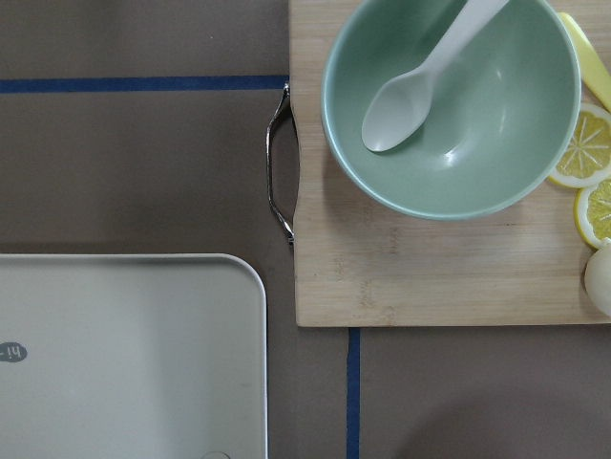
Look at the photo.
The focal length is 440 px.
Operator: I want to know how far the wooden board seen at 430,277 is from the camera.
(A) 320 millimetres
(B) 187 millimetres
(C) 547 millimetres
(D) 934 millimetres
Robot: (A) 320 millimetres
Operator: Please report the distance between the lens and the green bowl seen at 454,105.
(A) 184 millimetres
(B) 290 millimetres
(C) 456 millimetres
(D) 117 millimetres
Robot: (B) 290 millimetres
Operator: How far away from the viewer does point 44,340 sit?
(A) 346 millimetres
(B) 680 millimetres
Robot: (A) 346 millimetres
Operator: Determine the distance from the green bowl seen at 454,105 to point 209,151.
(A) 176 millimetres
(B) 108 millimetres
Robot: (A) 176 millimetres
Operator: Point 55,430 — depth?
(A) 231 millimetres
(B) 351 millimetres
Robot: (B) 351 millimetres
